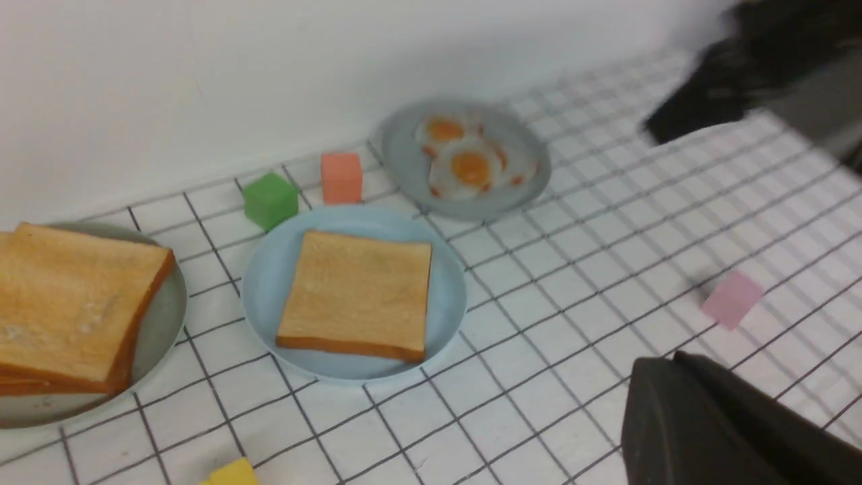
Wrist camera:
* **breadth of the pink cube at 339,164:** 0.038 meters
